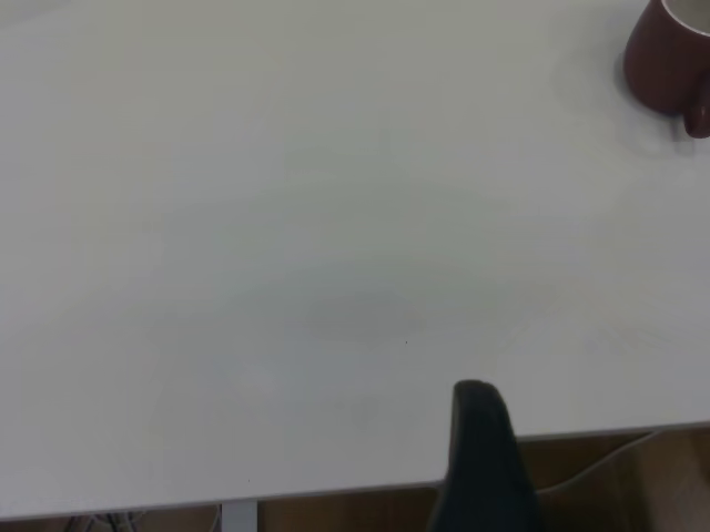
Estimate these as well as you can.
How far back from the lens is point <276, 287>? No need to be exact. Reply in plain English. Answer: Point <276, 287> has a depth from the camera of 48 centimetres.
From where this photo was taken, how far away is point <186, 428>? No need to be exact. Reply in plain English. Answer: The z-distance from the camera to point <186, 428> is 44 centimetres.
farther from camera: point <493, 336> than point <99, 176>? Write 1 for yes and 0 for no. Answer: 0
What is the depth value of point <424, 257>? No need to be exact. Reply in plain English. Answer: In camera coordinates, point <424, 257> has a depth of 49 centimetres.
How far back from the lens is point <11, 318>? No need to be exact. Reply in plain English. Answer: By my estimate, point <11, 318> is 48 centimetres from the camera.
